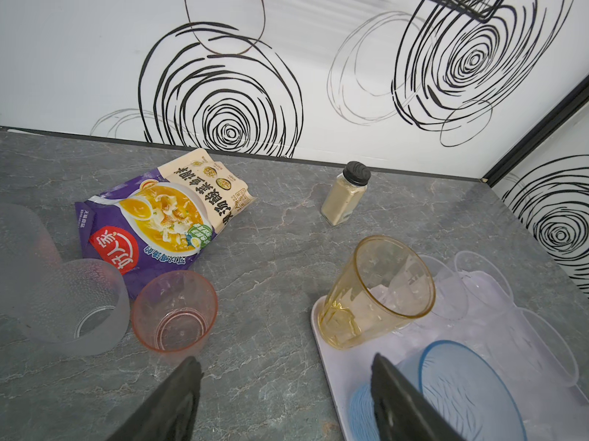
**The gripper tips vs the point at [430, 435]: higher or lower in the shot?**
higher

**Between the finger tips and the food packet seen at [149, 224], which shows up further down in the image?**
the finger tips

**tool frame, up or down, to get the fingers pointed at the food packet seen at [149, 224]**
down

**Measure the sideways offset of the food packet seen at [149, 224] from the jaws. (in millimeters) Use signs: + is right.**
-188

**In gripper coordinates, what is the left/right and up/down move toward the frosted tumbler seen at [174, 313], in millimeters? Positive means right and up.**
-131, -133

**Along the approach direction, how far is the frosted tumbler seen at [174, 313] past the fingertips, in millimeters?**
161

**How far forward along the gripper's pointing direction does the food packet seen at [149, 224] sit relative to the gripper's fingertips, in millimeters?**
252

